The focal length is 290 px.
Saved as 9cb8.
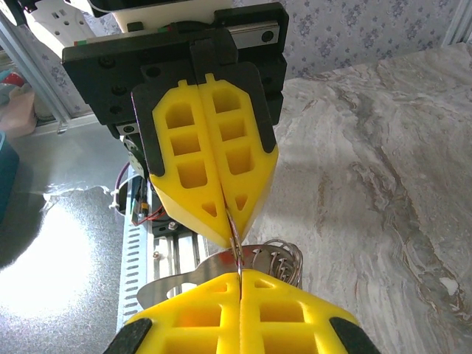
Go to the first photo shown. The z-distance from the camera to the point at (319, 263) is 39.2 centimeters.
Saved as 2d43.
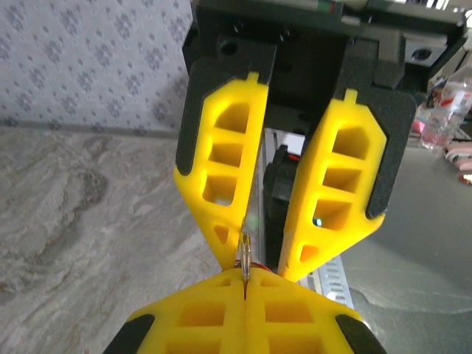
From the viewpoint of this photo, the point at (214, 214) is 9.4 centimeters away.
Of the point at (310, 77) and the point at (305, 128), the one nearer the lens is the point at (310, 77).
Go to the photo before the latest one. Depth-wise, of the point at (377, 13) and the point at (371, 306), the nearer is the point at (371, 306).
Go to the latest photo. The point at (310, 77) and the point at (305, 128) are 3.4 centimeters apart.
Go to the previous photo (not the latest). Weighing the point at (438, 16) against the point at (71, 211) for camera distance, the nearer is the point at (71, 211).
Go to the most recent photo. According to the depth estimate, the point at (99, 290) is 38.8 centimeters from the camera.
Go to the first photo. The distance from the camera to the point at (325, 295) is 36.5 centimeters.
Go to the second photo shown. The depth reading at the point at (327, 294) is 40.5 centimeters.
